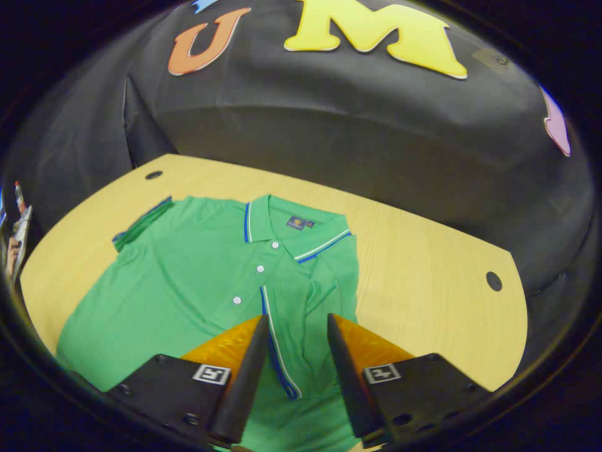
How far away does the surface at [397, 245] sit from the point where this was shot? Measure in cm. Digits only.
31

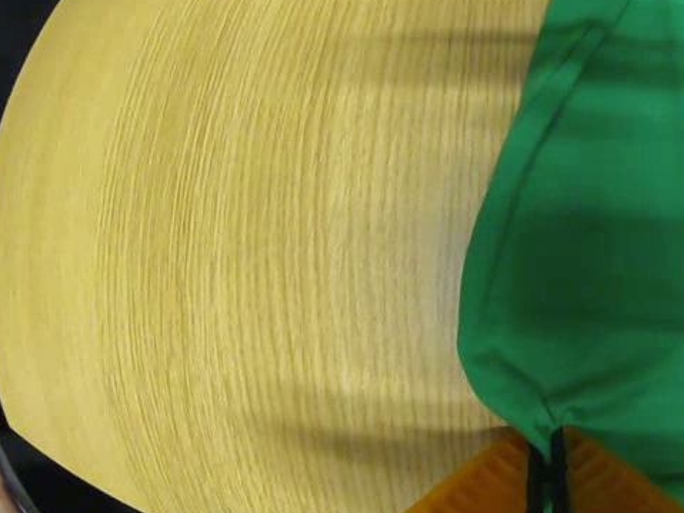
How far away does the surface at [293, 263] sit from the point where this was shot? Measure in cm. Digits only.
18

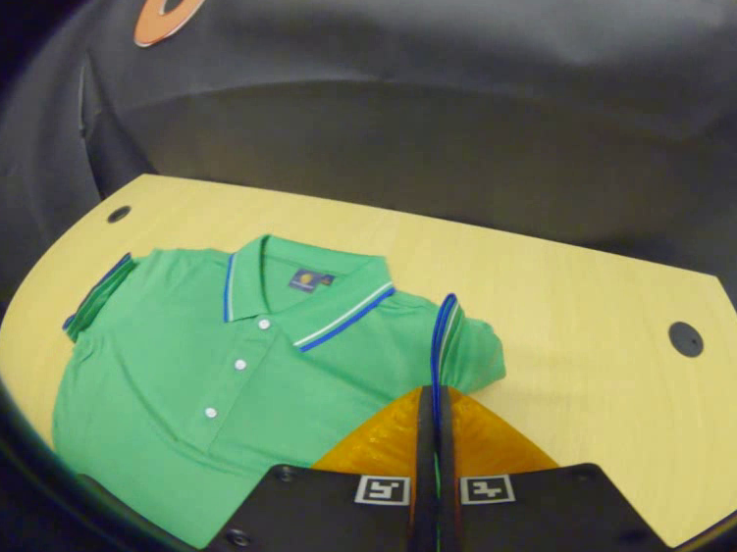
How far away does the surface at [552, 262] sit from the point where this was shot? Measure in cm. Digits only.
32

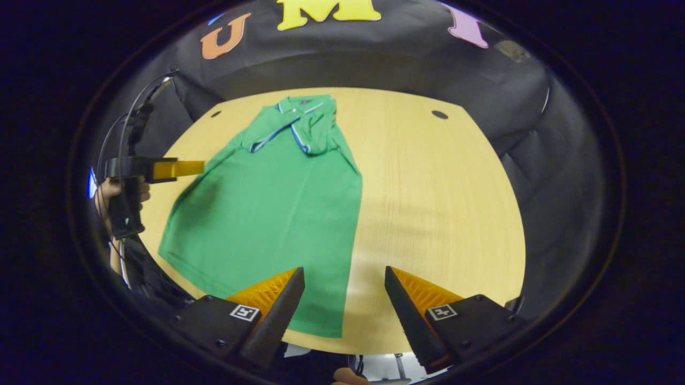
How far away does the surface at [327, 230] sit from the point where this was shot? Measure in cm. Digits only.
23

